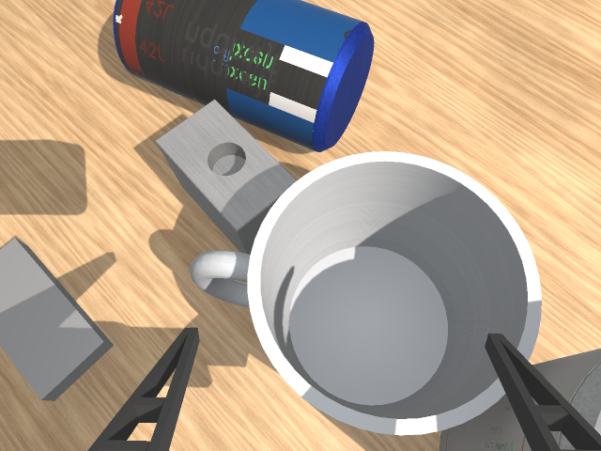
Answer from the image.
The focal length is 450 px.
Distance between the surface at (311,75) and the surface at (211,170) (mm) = 62
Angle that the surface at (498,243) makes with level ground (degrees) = 90
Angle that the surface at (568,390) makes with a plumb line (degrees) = 0
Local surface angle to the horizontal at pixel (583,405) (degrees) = 45
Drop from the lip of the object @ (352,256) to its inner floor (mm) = 73
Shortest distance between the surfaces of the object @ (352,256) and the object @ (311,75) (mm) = 40
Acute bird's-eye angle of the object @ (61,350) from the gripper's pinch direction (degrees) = 42
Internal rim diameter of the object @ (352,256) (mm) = 83
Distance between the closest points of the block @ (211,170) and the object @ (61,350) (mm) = 74
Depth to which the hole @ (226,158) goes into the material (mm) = 11
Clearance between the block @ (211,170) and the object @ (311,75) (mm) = 6
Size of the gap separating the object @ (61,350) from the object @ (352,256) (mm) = 57
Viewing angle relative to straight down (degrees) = 23
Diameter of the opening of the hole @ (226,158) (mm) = 17
